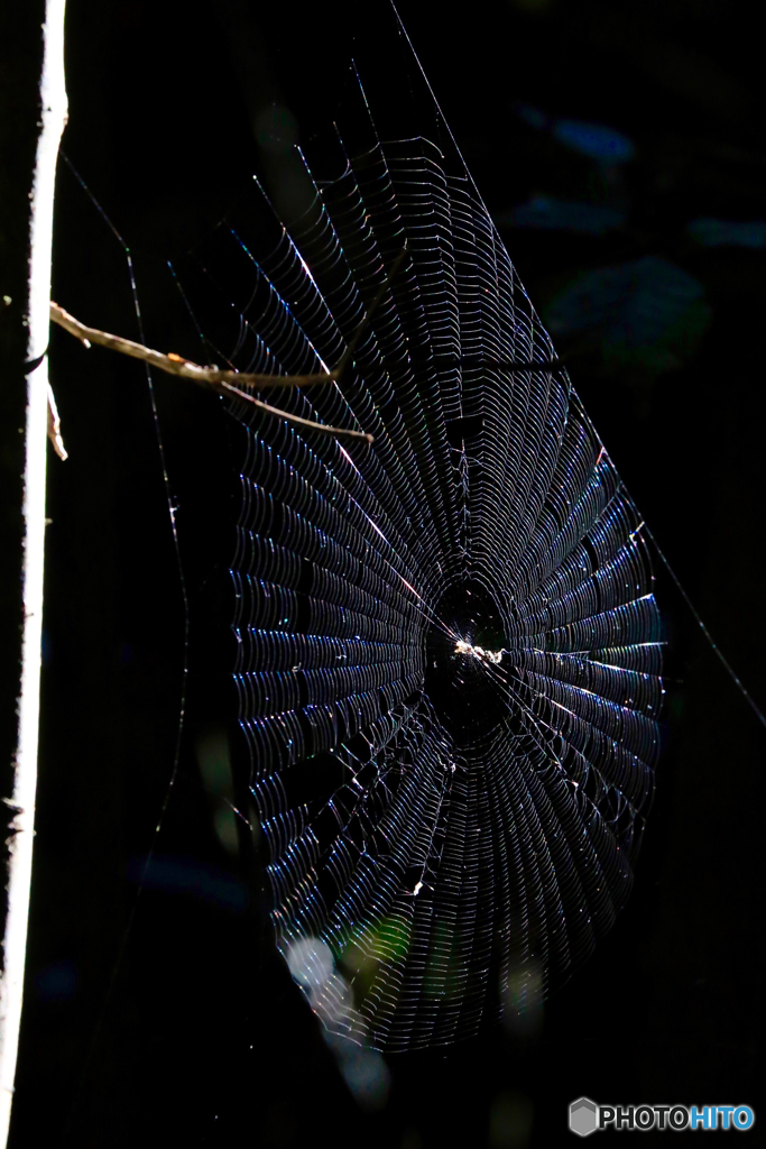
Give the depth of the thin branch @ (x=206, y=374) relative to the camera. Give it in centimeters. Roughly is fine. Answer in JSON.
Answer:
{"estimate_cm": 38}
